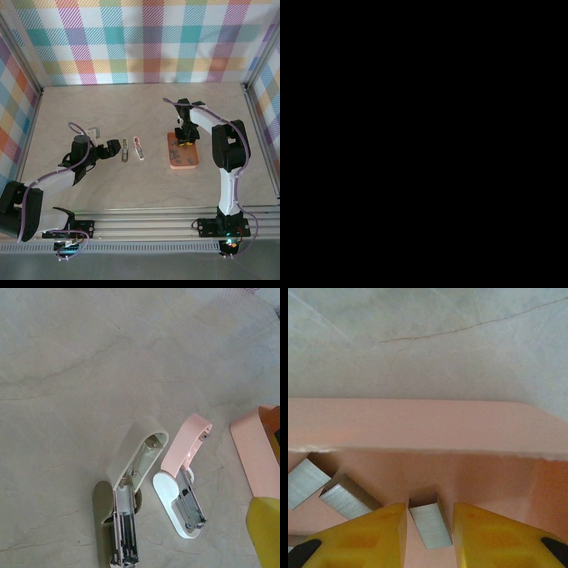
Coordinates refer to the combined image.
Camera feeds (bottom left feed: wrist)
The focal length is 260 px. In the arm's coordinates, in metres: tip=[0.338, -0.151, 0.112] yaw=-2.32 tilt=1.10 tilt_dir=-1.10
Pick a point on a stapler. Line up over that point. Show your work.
Stapler: pixel (182, 479)
Spot straight below the gripper: (33, 534)
Error right in the picture ≈ 0.118 m
Error up in the picture ≈ 0.048 m
Picture right, in the arm's axes = (cos(yaw), sin(yaw)) = (cos(-2.32), sin(-2.32)) = (-0.681, -0.732)
Picture up, in the arm's axes = (-sin(yaw), cos(yaw)) = (0.732, -0.681)
Move = error right × picture right + error up × picture up = 0.118 × (-0.681, -0.732) + 0.048 × (0.732, -0.681) = (-0.045, -0.119) m
Goal = tip + move = (0.338, -0.151) + (-0.045, -0.119) = (0.293, -0.270) m
Distance to move = √((-0.045)² + (-0.119)²) = 0.127 m
Already lined up (within 0.02 m)? 0.127 ≥ 0.02, so no
